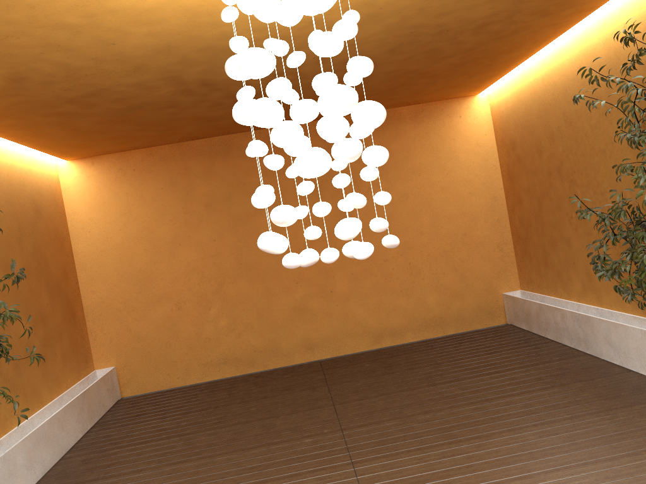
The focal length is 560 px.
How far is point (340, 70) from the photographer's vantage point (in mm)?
5010

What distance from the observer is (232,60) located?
7.75ft

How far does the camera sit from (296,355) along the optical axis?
7098 mm

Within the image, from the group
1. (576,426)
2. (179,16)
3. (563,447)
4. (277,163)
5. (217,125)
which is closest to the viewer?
(277,163)

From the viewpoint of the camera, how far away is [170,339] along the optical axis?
698cm

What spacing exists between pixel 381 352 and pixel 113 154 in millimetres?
4106

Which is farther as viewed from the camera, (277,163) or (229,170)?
(229,170)

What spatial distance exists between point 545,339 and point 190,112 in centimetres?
448

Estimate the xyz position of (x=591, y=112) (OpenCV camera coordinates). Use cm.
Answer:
(243, -117, 507)

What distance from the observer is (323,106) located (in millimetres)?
2044

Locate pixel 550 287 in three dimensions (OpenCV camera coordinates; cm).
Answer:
(263, 52, 647)

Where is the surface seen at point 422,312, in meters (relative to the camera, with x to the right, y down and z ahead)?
(1.28, 0.91, 7.22)

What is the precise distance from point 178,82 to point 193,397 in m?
3.55

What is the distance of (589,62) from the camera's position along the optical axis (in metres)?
4.97

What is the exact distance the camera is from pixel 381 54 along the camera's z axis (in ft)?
15.5

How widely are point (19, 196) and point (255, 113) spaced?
4619 millimetres

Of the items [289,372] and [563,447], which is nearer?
[563,447]

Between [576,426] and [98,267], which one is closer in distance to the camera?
[576,426]

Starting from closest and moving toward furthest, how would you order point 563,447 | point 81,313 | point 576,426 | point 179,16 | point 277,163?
1. point 277,163
2. point 179,16
3. point 563,447
4. point 576,426
5. point 81,313

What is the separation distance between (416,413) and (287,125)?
297 cm

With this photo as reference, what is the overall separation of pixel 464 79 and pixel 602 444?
411 cm

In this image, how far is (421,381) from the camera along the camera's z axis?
5.41 metres

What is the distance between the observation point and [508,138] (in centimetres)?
687
